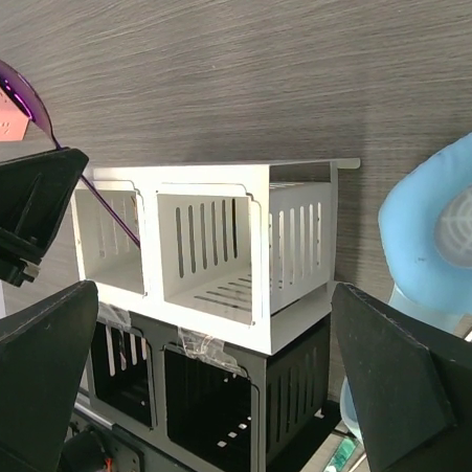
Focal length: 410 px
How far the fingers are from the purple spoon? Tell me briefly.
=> It's 211mm.
